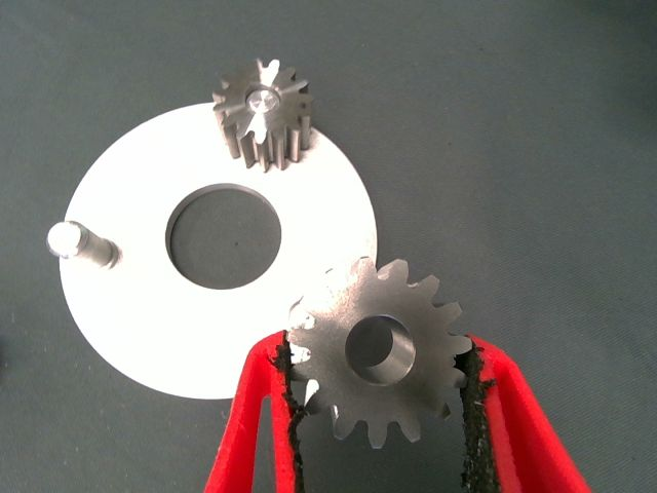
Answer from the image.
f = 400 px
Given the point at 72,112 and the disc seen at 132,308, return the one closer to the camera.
The disc seen at 132,308

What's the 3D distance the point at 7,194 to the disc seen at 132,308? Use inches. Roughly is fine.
3 inches

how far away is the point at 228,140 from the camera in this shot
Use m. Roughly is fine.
0.17 meters

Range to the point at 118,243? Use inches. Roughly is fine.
7 inches

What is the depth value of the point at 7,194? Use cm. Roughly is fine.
18 centimeters

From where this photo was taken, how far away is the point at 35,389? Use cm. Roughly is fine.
16 centimeters

